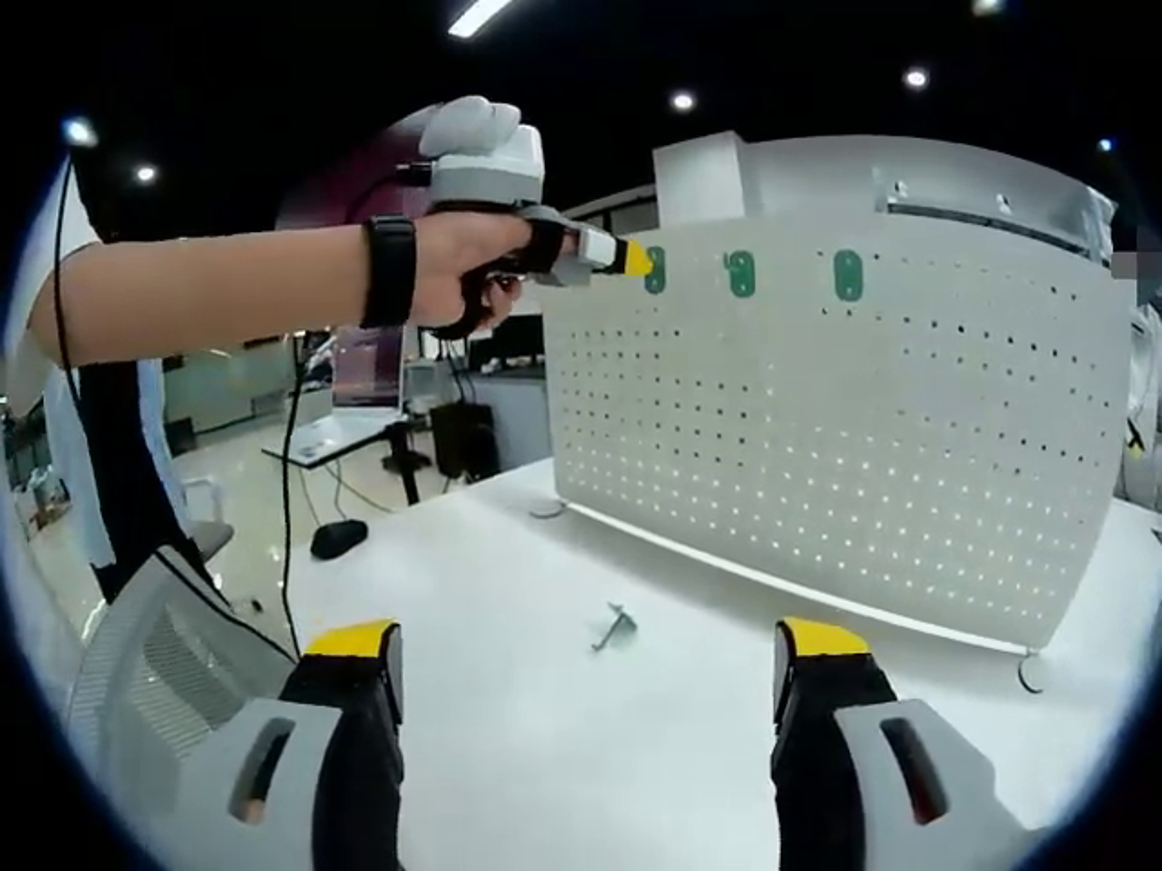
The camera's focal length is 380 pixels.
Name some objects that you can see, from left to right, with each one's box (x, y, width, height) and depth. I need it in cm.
laptop: [287, 327, 118, 141], 78.1 cm
black computer mouse: [310, 519, 59, 42], 44.2 cm
black computer tower: [430, 403, 69, 78], 260.7 cm
green plastic hook plate: [643, 247, 23, 47], 37.8 cm
green plastic hook plate: [723, 250, 34, 48], 30.9 cm
green plastic hook plate: [833, 249, 31, 54], 24.2 cm

